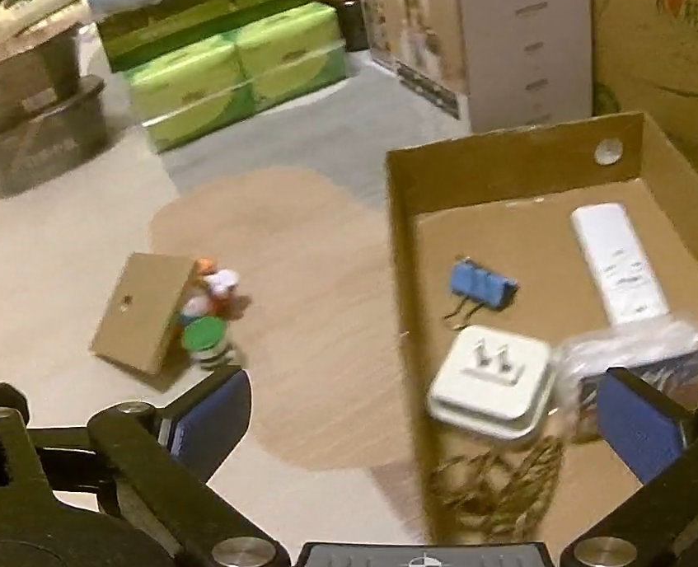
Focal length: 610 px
What's the camera depth reading for pixel (88, 330), in inches?
Answer:
It's 19.0 in away.
In this picture, how far from the camera is pixel (149, 499), in inches?
Answer:
About 2.8 in.
Give me the difference in range between pixel (533, 118) and pixel (606, 491), the first being farther. (Unit: inches)
Answer:
7.6 in behind.
Compute the norm of the vector from pixel (88, 330) to pixel (149, 499). (Unit: inches)
Answer:
Approximately 17.9 in.
does pixel (32, 218) exceed 40 in in distance from the camera
Reply YES or NO.
Answer:
NO
